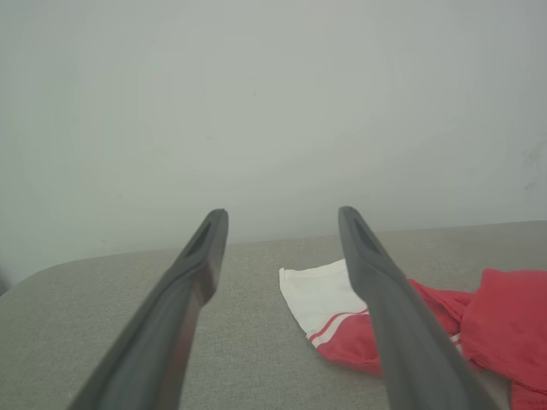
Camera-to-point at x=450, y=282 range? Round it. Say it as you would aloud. Thirty-six centimetres
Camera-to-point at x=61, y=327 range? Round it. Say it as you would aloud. Thirty-three centimetres
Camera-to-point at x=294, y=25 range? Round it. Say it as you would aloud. Fifty-three centimetres
